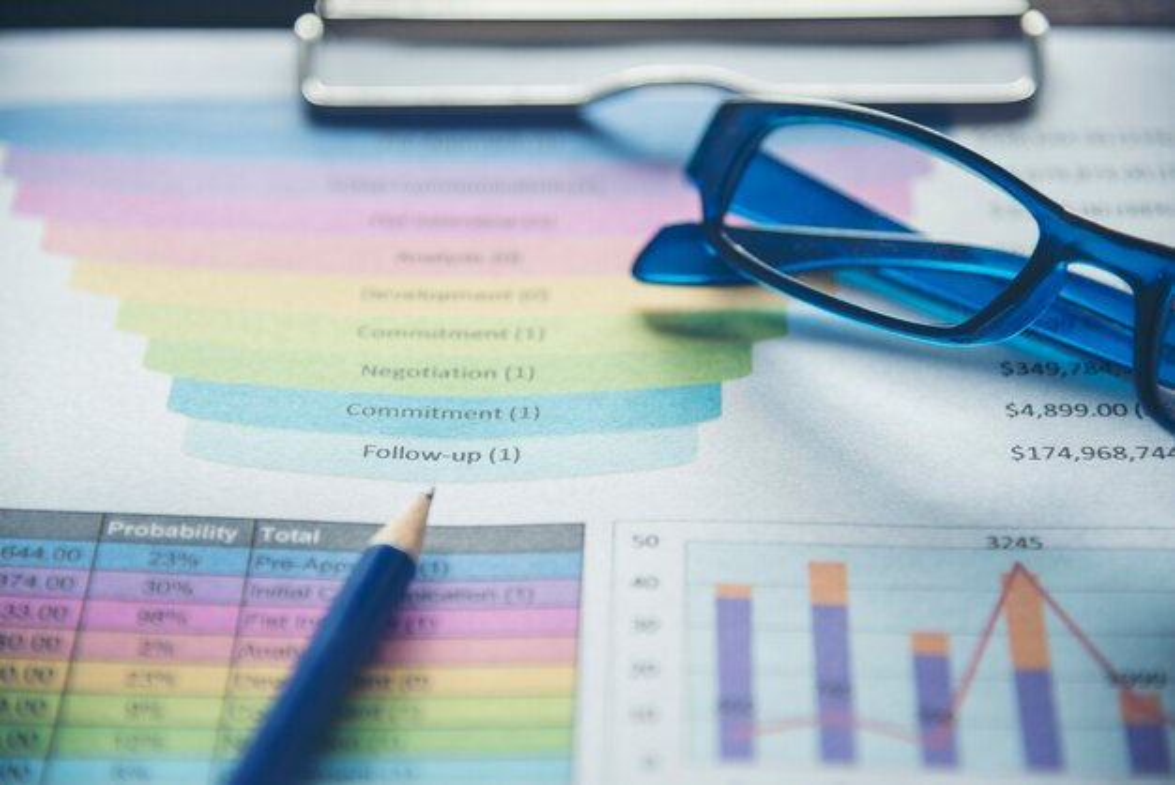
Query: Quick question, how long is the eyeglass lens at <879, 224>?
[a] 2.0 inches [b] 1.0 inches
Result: a
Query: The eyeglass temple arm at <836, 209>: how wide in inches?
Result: 0.4 inches.
